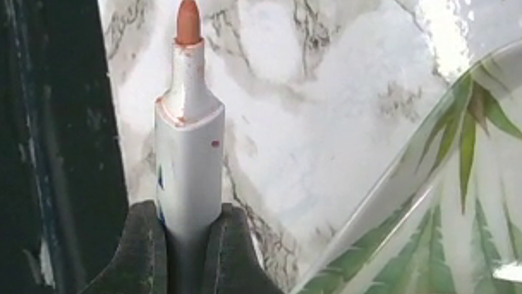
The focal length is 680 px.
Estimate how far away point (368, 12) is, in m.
0.249
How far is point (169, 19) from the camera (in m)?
0.305
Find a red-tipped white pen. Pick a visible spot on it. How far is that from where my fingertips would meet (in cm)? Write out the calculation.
Where the fingertips would meet: pixel (196, 223), depth: about 14.9 cm
Red-tipped white pen: pixel (188, 112), depth: about 11.5 cm
Ahead = object depth - fingertip depth = 11.5 - 14.9 = -3.4 cm
Right of the fingertips: about 0.0 cm
Down from the fingertips: about -2.3 cm
Total distance = sqrt(ahead^2 + right^2 + down^2) = sqrt((-3.4)^2 + 0.0^2 + (-2.3)^2) = 4.1 cm
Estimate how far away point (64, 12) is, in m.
0.345
